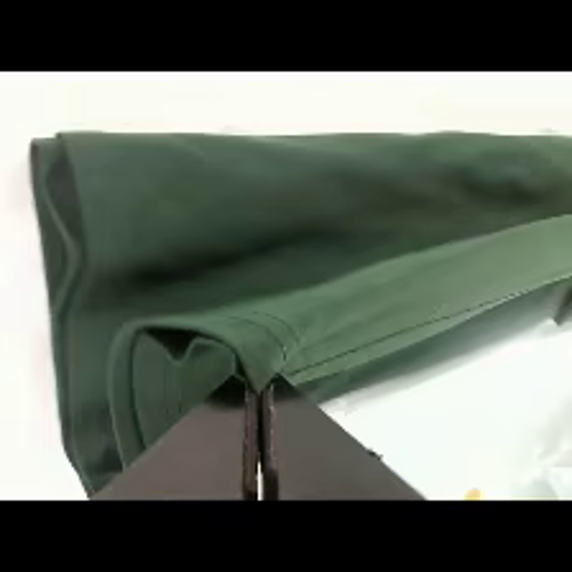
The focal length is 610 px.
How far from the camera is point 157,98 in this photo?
0.256m

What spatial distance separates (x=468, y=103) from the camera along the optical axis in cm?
39.8

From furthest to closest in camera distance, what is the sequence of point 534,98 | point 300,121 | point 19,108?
point 534,98 → point 300,121 → point 19,108

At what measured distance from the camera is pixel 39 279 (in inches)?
9.19

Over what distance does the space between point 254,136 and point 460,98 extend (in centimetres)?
17.7

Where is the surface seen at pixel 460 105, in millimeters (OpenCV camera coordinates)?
(125, -122, 393)

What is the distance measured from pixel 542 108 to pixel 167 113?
32.4cm

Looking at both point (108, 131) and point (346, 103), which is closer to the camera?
point (108, 131)

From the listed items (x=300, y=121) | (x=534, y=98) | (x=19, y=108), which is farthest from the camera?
(x=534, y=98)

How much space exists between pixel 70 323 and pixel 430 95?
0.844 feet

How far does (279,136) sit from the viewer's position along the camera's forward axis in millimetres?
296

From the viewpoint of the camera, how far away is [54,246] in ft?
0.767

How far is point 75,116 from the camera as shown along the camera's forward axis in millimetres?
234

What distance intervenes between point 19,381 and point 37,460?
3.4cm

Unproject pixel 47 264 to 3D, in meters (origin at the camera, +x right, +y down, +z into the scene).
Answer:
(-0.083, -0.012, 0.233)

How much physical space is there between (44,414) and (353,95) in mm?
224

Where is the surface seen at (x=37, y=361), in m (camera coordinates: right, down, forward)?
(-0.089, 0.025, 0.237)

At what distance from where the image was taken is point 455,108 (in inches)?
15.39

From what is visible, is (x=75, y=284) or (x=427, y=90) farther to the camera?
(x=427, y=90)

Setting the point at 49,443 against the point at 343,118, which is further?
the point at 343,118

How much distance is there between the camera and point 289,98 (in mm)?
303

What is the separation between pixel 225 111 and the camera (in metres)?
0.280
